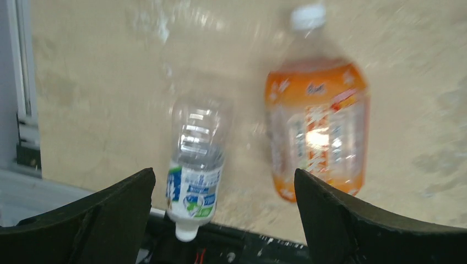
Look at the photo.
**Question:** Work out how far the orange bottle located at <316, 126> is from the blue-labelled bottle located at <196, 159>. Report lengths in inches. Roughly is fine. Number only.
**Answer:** 5

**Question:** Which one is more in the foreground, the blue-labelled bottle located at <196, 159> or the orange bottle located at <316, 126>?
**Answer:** orange bottle

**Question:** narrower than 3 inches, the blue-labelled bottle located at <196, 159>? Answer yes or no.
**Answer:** Yes

